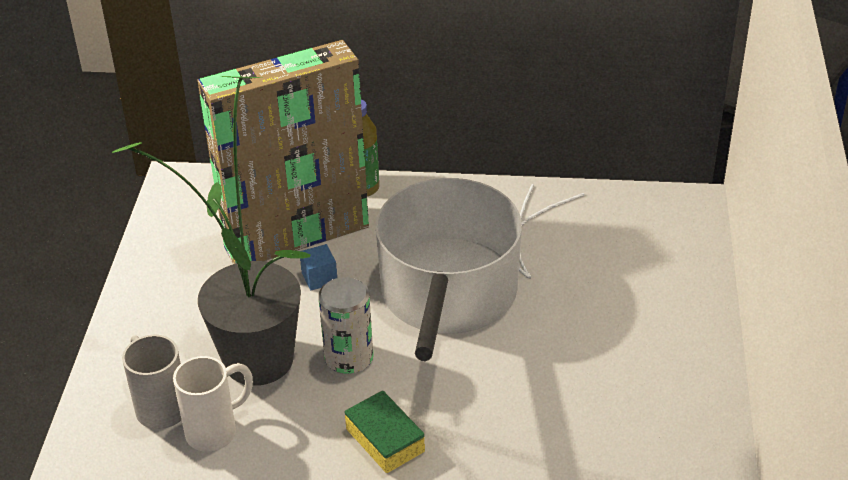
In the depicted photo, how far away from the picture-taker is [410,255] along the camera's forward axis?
2.00 meters

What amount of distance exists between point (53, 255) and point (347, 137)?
1569 millimetres

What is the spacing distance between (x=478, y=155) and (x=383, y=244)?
0.55 meters

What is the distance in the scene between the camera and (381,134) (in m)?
2.43

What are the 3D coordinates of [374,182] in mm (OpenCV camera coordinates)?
(-75, -88, 2097)

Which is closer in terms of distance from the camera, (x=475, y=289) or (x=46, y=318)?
(x=475, y=289)

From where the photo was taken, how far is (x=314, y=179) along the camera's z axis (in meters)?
1.95

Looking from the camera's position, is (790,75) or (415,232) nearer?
(790,75)

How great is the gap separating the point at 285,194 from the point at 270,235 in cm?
7.2

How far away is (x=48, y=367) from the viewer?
3.00 m

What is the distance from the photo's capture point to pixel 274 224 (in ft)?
6.45

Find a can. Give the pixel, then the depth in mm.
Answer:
(346, 325), 1765 mm

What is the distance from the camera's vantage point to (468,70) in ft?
7.61

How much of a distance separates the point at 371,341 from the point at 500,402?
18.9 cm

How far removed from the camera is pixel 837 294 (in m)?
1.29

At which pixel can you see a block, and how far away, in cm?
[318, 267], 192.9 cm

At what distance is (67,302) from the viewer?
315.6cm

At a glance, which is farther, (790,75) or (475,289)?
(475,289)

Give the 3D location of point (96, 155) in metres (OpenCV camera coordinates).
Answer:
(-0.849, -0.219, 3.565)
